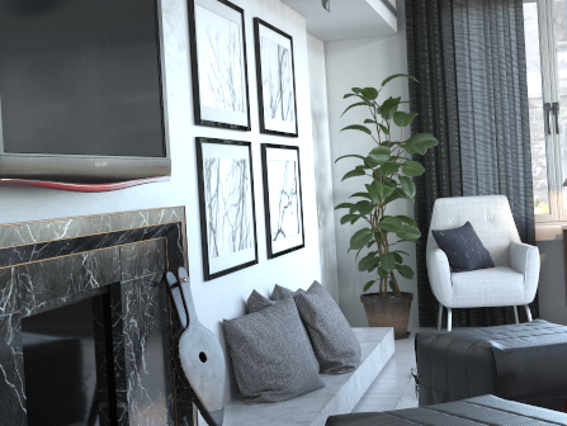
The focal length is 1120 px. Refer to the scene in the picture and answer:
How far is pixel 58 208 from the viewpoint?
2.80m

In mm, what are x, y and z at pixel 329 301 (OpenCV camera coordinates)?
(197, 388, 5016)

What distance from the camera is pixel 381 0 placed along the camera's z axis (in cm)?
650

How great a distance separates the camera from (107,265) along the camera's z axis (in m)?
3.02

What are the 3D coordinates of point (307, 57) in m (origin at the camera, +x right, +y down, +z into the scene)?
(0.14, -0.95, 6.89)

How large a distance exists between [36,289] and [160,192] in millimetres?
1095

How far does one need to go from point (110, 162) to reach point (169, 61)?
1028 millimetres

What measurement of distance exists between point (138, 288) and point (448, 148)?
428 centimetres

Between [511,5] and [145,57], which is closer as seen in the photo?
[145,57]

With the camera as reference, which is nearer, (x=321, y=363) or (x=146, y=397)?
(x=146, y=397)

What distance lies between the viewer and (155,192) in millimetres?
3564

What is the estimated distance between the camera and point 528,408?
9.59 ft

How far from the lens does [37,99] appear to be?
242 centimetres

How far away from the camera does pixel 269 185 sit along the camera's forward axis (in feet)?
16.8

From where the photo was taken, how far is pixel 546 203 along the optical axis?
23.8ft

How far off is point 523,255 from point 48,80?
4.52 metres

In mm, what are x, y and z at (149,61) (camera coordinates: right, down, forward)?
(-384, -434, 3190)

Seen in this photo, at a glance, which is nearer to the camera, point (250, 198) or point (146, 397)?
point (146, 397)

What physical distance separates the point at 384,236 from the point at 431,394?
2.58 m

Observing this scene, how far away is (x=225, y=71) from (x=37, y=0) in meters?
2.01

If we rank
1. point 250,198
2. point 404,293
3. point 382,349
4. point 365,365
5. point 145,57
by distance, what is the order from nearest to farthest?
point 145,57 < point 250,198 < point 365,365 < point 382,349 < point 404,293

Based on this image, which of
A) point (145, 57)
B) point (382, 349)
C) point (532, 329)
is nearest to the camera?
point (145, 57)

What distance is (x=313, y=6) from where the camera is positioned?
234 inches
